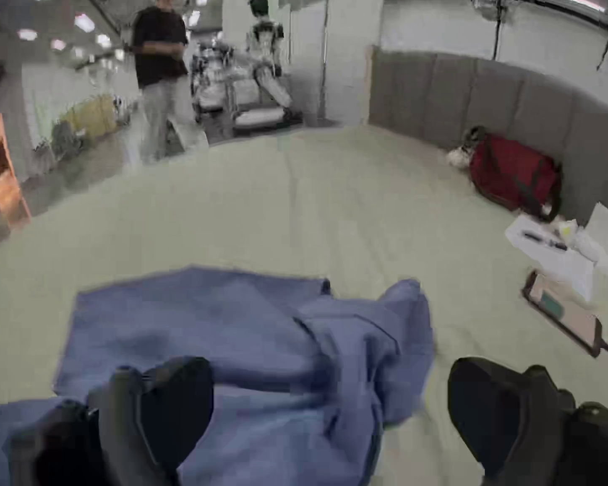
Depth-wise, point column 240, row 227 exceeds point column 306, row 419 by 21.5 cm.
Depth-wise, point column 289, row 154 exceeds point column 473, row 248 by 32.0 cm.
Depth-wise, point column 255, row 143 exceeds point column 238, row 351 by 57.0 cm.
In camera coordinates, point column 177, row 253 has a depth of 31.7 cm.
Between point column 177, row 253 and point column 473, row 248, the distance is 43.8 cm.
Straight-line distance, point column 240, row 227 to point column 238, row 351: 21.4 cm.
